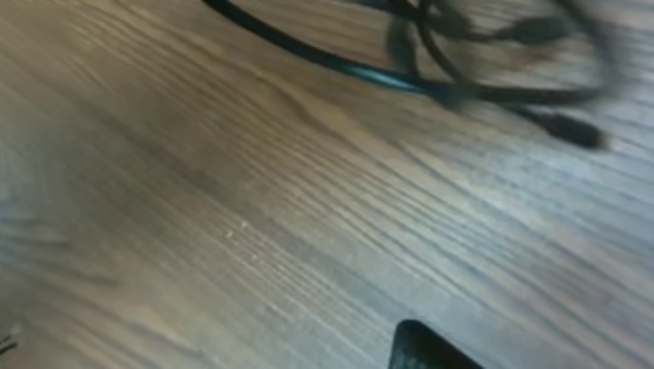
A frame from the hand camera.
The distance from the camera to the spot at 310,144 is 380 millimeters.
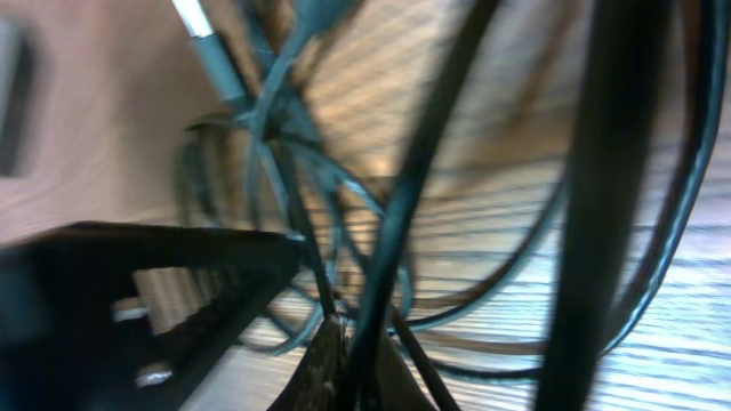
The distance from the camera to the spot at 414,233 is 137 millimeters.
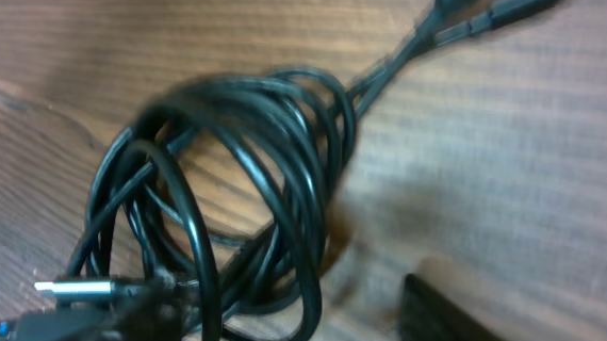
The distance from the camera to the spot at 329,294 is 130 millimeters.
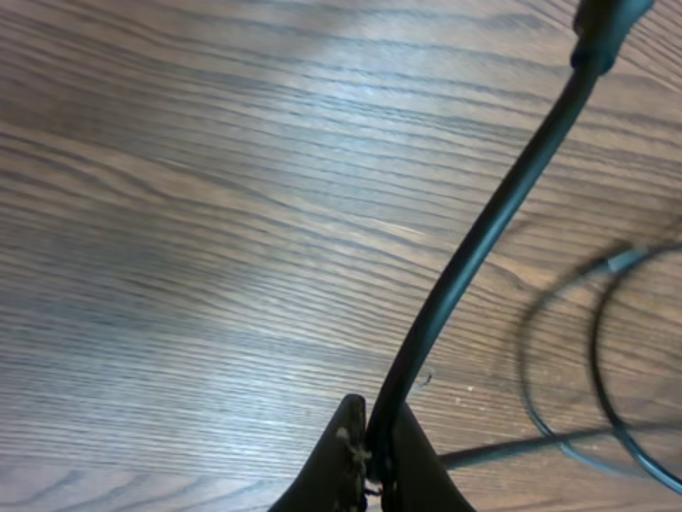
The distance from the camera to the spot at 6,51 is 184 millimeters.
